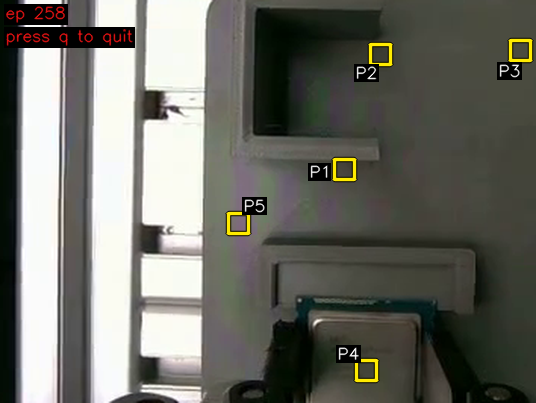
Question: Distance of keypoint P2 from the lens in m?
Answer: 0.164 m.

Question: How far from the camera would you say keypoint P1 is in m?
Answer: 0.168 m.

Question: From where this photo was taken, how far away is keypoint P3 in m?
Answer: 0.158 m.

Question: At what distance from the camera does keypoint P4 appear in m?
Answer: 0.156 m.

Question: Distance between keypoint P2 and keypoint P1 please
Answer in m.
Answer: 0.034 m.

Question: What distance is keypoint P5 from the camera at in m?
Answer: 0.174 m.

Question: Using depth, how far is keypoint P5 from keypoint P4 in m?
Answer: 0.054 m.

